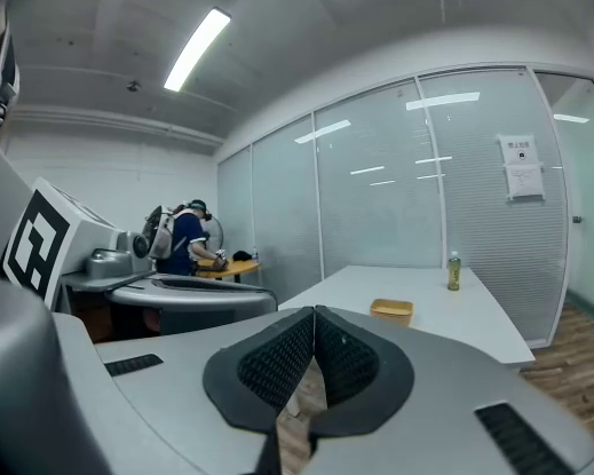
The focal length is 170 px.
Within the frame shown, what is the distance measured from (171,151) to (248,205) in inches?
70.60

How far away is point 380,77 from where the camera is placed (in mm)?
1106

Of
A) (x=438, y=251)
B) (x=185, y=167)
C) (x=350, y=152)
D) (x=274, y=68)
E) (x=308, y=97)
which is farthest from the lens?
(x=185, y=167)

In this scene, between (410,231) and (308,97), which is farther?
(308,97)

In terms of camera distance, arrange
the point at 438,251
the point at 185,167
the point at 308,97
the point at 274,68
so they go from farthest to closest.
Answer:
the point at 185,167
the point at 274,68
the point at 308,97
the point at 438,251

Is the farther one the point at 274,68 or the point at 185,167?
the point at 185,167

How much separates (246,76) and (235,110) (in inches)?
23.49

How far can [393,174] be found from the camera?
120.9 cm

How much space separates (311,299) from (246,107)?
2.907 m

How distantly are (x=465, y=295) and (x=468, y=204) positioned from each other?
71.2 centimetres

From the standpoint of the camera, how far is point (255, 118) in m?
2.164

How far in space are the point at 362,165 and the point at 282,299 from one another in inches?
70.24

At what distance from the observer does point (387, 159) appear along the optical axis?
121.9 centimetres

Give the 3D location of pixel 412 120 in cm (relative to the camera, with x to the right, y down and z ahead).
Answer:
(92.3, -93.4, 103.4)

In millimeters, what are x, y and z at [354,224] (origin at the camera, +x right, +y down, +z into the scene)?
(505, -108, 1468)

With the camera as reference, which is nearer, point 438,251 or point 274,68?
point 438,251

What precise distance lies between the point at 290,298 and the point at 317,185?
1.346m

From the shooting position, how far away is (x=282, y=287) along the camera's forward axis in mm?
2121

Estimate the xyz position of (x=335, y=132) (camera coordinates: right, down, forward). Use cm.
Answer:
(36.7, -101.9, 146.7)

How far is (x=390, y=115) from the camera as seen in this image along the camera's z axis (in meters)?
1.132

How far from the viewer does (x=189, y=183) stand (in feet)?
8.723

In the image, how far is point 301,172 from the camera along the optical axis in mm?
1758

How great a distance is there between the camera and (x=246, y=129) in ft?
7.562
